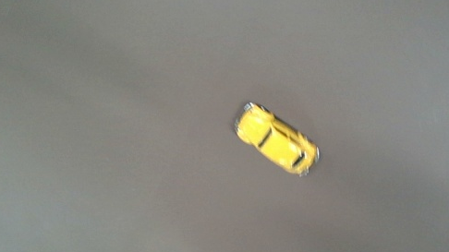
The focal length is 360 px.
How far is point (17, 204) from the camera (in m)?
0.57
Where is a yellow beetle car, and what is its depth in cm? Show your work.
Pixel: (283, 144)
Edge pixels: (240, 115), (312, 164)
Span in pixels = sqrt((312 - 240)^2 + (164 - 115)^2) = 87 px
Actual span ≈ 11.0 cm
Depth = focal length * actual span / span in pixels = 360 * 11.0 / 87 = 45.5 cm
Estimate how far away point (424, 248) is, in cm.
49.7
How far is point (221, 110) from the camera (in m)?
0.47
